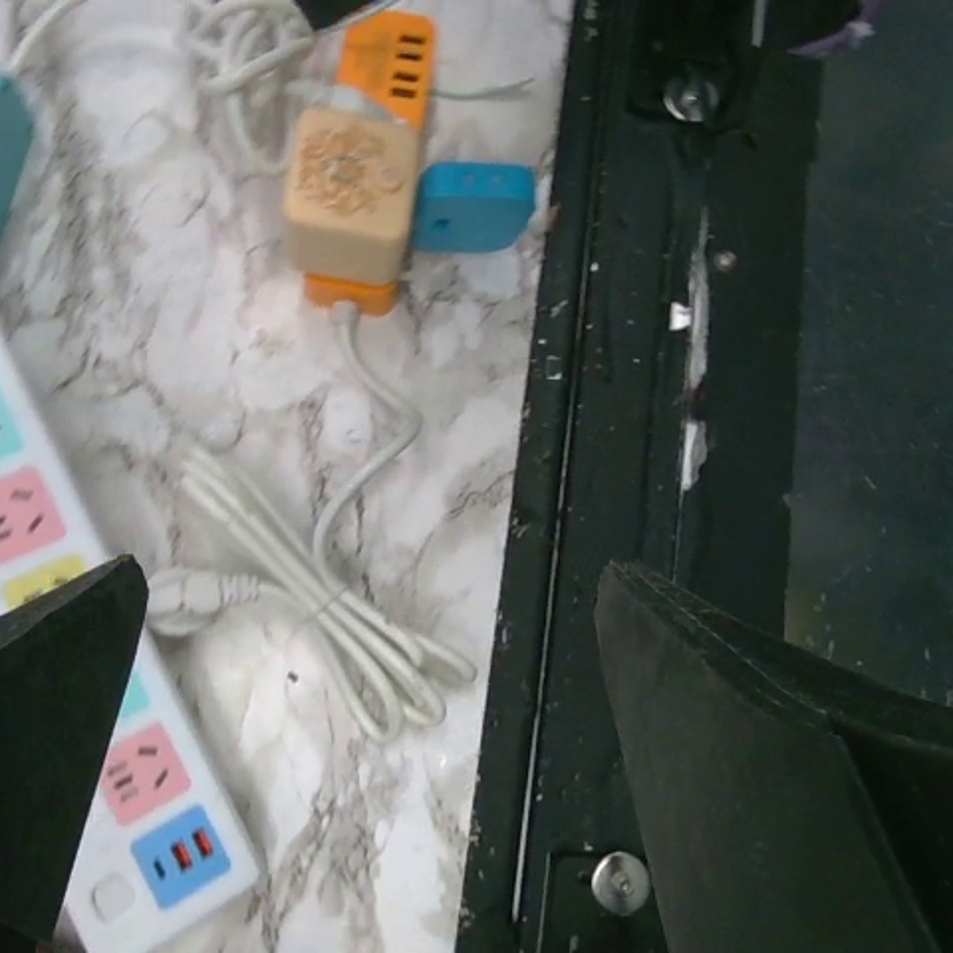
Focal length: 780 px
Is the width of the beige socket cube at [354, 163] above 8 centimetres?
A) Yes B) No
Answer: B
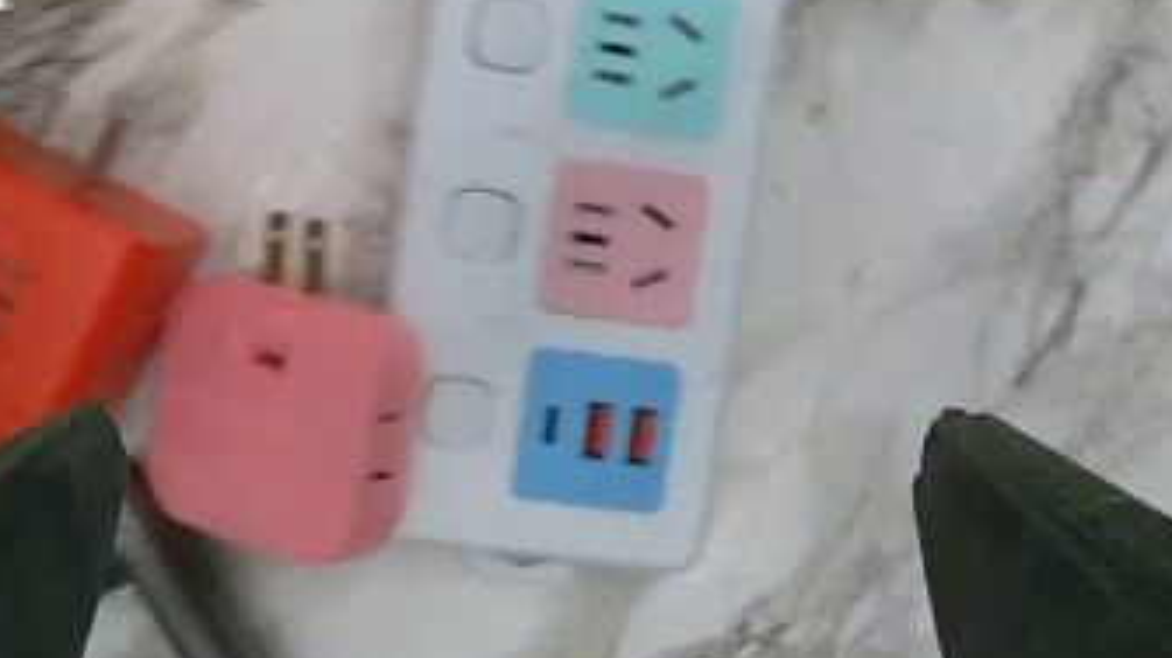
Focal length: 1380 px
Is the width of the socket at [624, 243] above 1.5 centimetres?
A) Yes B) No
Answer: A
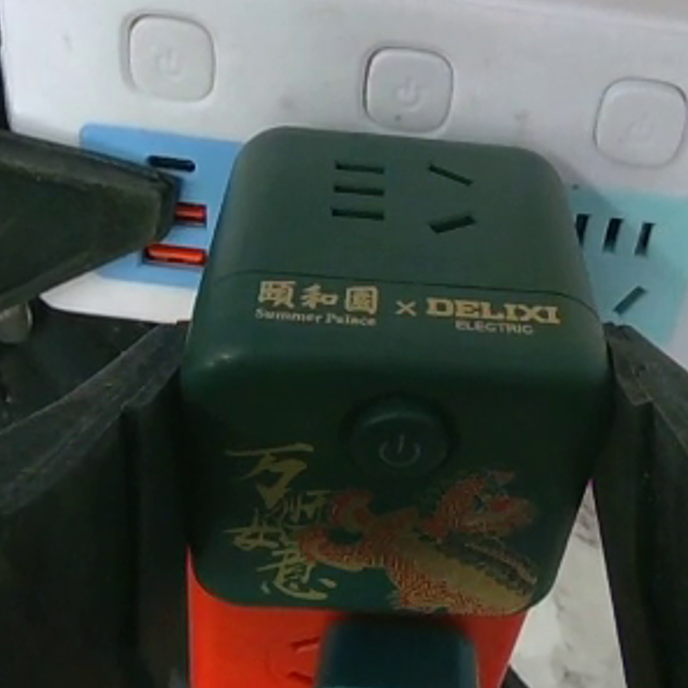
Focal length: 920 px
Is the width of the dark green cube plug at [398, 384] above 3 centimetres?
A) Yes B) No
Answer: A
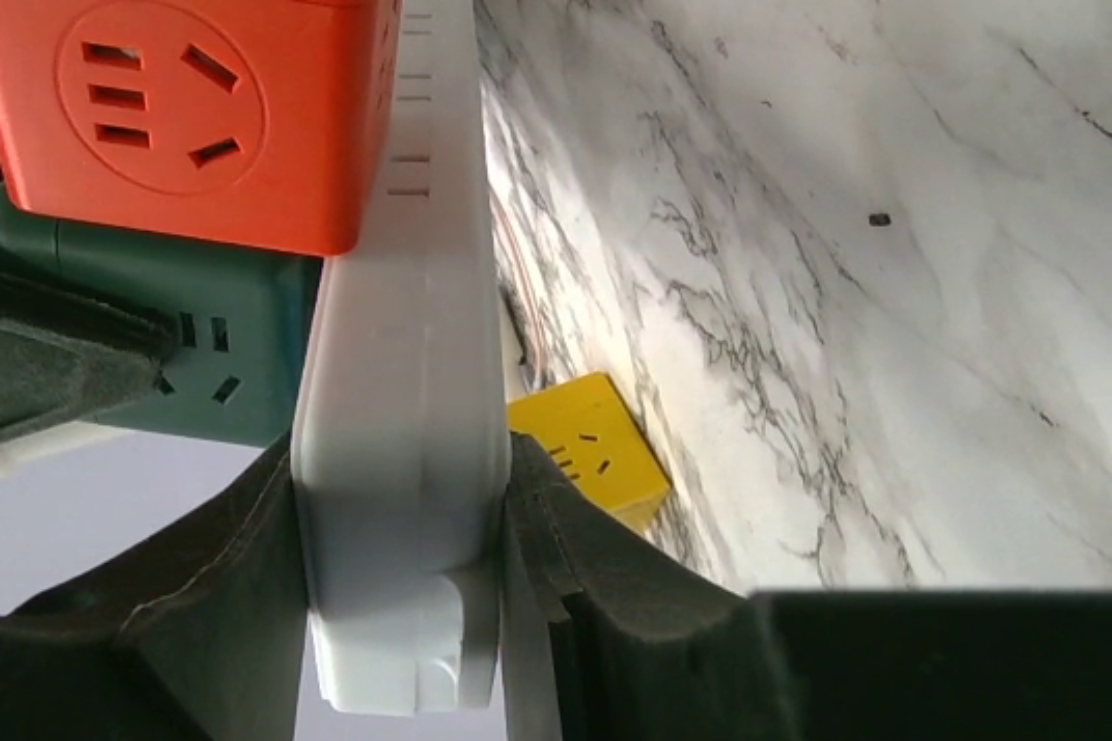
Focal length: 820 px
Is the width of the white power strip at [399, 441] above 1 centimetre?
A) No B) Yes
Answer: B
